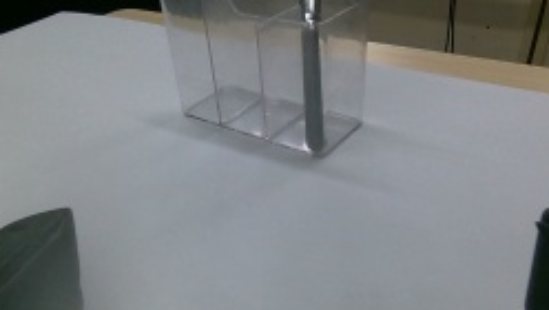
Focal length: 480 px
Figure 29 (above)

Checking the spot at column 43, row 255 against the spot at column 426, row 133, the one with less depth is the spot at column 43, row 255.
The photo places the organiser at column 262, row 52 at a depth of 0.289m.
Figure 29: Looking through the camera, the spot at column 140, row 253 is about 0.243m away.
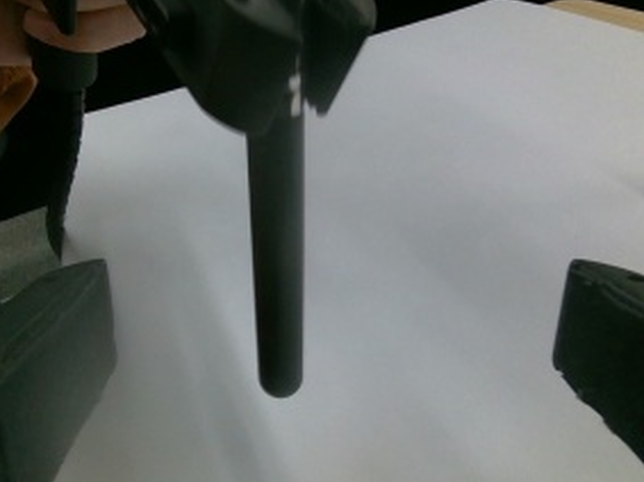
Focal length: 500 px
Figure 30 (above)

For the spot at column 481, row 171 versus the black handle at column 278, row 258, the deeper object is the spot at column 481, row 171.
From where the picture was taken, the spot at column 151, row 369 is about 0.230m away.
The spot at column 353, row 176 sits 0.335m from the camera.
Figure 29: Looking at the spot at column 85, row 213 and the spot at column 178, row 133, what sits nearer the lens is the spot at column 85, row 213.
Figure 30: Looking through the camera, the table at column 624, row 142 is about 0.322m away.
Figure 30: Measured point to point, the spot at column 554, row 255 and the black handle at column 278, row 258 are 0.193m apart.
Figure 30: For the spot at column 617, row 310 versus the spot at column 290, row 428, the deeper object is the spot at column 290, row 428.
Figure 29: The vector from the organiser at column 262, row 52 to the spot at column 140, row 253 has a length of 0.135m.
